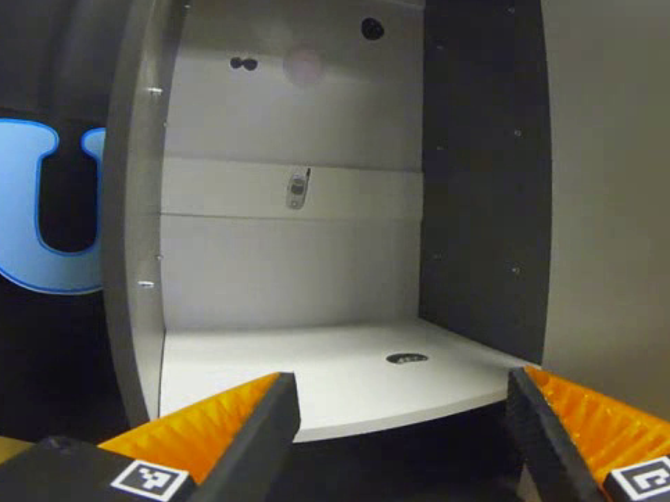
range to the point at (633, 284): 29.5 cm.
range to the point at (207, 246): 50.7 cm.
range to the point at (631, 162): 28.7 cm.
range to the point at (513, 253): 43.5 cm.
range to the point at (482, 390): 36.5 cm.
